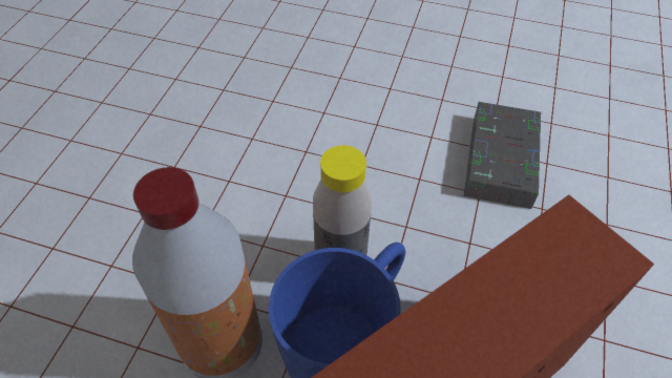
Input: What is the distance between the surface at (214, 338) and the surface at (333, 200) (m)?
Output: 0.116 m.
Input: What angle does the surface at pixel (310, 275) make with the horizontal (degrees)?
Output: 87°.
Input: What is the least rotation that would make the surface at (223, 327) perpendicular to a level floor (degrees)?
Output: 0°.
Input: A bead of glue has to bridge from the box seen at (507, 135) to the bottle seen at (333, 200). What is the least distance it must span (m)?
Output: 0.113 m.
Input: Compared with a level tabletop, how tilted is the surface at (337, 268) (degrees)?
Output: 87°.
